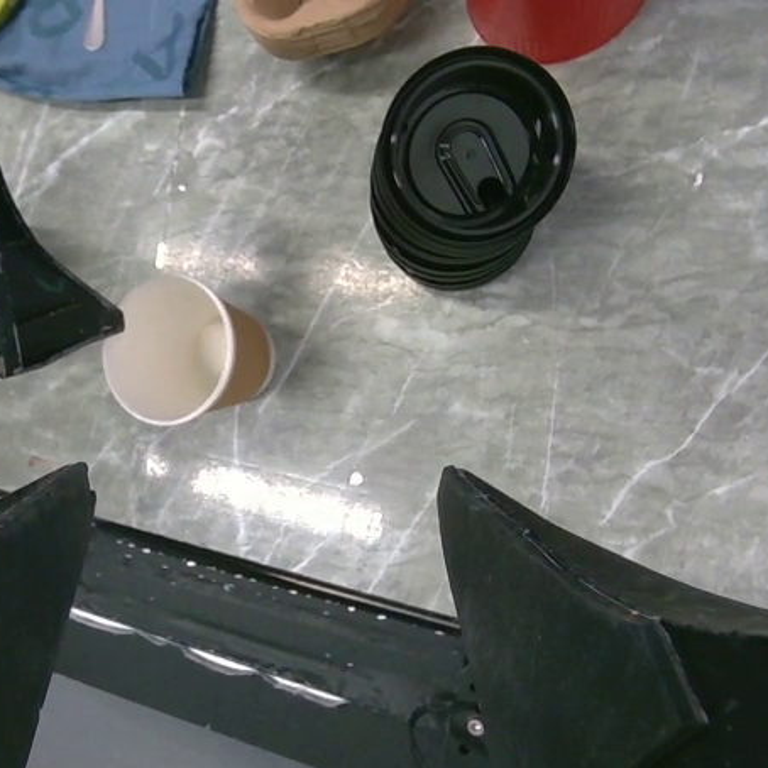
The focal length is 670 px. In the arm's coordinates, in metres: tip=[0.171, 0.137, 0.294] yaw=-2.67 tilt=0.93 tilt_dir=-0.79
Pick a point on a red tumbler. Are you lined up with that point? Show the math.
Red tumbler: pixel (540, 29)
Where the gripper would land, going straight down: (454, 429)
Gap right in the image ≈ 0.052 m
Gap up in the image ≈ 0.223 m
Image right, in the arm's axes = (cos(yaw), sin(yaw)) = (cos(-2.67), sin(-2.67)) = (-0.891, -0.454)
Image up, in the arm's axes = (-sin(yaw), cos(yaw)) = (0.454, -0.891)
Move = gap right × image right + gap up × image up = 0.052 × (-0.891, -0.454) + 0.223 × (0.454, -0.891) = (0.055, -0.222) m
New position = tip + move = (0.171, 0.137) + (0.055, -0.222) = (0.226, -0.085) m
Length of the move = √(0.055² + (-0.222)²) = 0.229 m
Lined up (within 0.02 m)? 0.229 ≥ 0.02, so no
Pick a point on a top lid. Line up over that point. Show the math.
Top lid: pixel (477, 142)
Where the gripper would land, going straight down: (454, 429)
Gap right in the image ≈ 0.025 m
Gap up in the image ≈ 0.143 m
Image right, in the arm's axes = (cos(yaw), sin(yaw)) = (cos(-2.67), sin(-2.67)) = (-0.891, -0.454)
Image up, in the arm's axes = (-sin(yaw), cos(yaw)) = (0.454, -0.891)
Move = gap right × image right + gap up × image up = 0.025 × (-0.891, -0.454) + 0.143 × (0.454, -0.891) = (0.043, -0.139) m
New position = tip + move = (0.171, 0.137) + (0.043, -0.139) = (0.214, -0.002) m
Length of the move = √(0.043² + (-0.139)²) = 0.145 m
Lined up already (within 0.02 m)? 0.145 ≥ 0.02, so no
